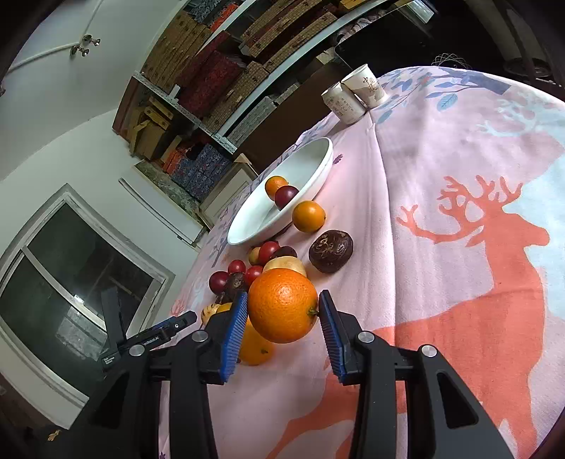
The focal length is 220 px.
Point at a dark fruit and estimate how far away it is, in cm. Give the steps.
Location: (330, 250)
Edges: (315, 267), (348, 234)
Size in the image = √((348 - 315)² + (267 - 234)²) = 47 px
Actual size ≈ 4.1 cm
Depth = focal length × actual size / size in the image = 220 × 4.1 / 47 = 19.2 cm
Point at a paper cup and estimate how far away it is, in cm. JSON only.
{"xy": [362, 82], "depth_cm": 32.0}
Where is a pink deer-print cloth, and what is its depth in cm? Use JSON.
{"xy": [446, 184], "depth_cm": 13.5}
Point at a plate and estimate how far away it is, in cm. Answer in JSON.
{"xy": [257, 220], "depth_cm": 43.0}
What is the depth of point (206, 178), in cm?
159.3
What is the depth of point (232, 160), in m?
1.47
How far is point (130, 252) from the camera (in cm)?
125.3
